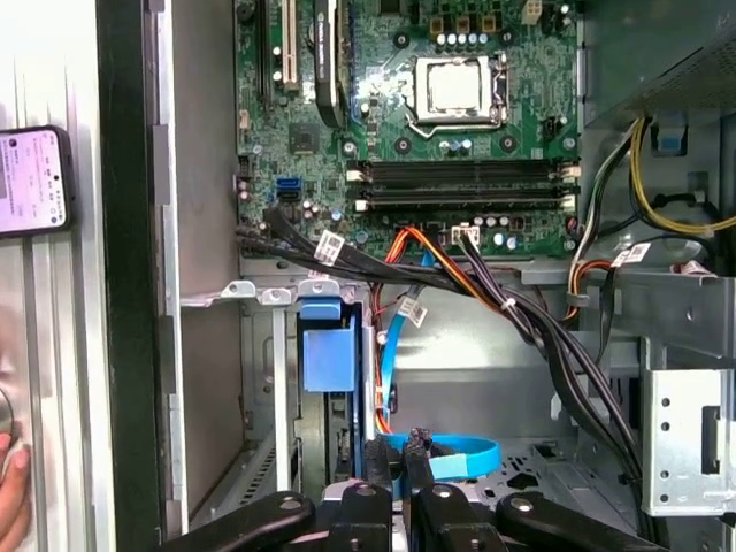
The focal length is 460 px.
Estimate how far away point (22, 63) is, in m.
0.35
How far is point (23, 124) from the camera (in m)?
0.35
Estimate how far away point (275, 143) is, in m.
0.33
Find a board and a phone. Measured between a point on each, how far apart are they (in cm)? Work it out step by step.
Board: pixel (284, 140), depth ≈ 32.9 cm
Phone: pixel (35, 154), depth ≈ 33.9 cm
Difference in the image plane ≈ 19.1 cm
Depth difference = 33.9 - 32.9 = 1.0 cm
Distance = √(difference in the image plane² + depth difference²) = √(19.1² + 1.0²) = 19.1 cm
